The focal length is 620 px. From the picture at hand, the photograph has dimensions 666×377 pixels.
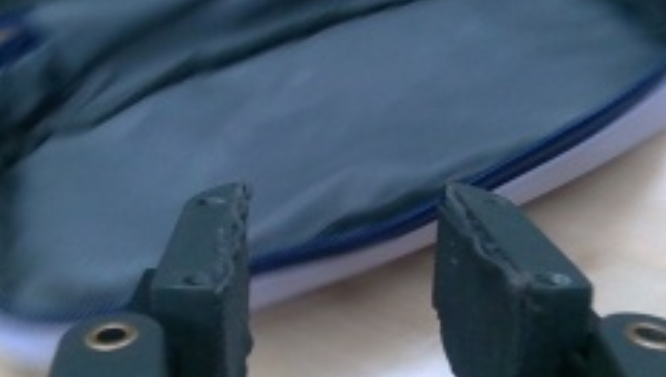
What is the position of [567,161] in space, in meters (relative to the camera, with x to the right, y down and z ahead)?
(0.062, -0.007, 0.168)

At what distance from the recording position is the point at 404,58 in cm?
21.1

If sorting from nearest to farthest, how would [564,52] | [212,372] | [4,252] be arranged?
1. [212,372]
2. [4,252]
3. [564,52]

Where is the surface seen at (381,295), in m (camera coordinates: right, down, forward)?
(0.012, 0.028, 0.163)

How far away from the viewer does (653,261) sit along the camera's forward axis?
6.37 inches

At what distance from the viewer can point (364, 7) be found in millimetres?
227

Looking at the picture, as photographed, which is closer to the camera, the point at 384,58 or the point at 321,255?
the point at 321,255

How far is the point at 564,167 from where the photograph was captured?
0.554 feet

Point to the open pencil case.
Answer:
(333, 81)

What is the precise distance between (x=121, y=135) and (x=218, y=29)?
5.1 centimetres

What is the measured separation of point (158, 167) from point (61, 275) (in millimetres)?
43

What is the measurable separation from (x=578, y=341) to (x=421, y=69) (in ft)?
0.476

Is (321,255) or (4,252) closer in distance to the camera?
(321,255)

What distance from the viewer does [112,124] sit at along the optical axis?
0.661ft

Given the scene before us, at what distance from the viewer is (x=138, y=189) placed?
7.19 inches

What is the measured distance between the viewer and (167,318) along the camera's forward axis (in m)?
0.072

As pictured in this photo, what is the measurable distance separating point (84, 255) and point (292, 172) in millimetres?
64

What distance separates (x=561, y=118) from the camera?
18.7 cm
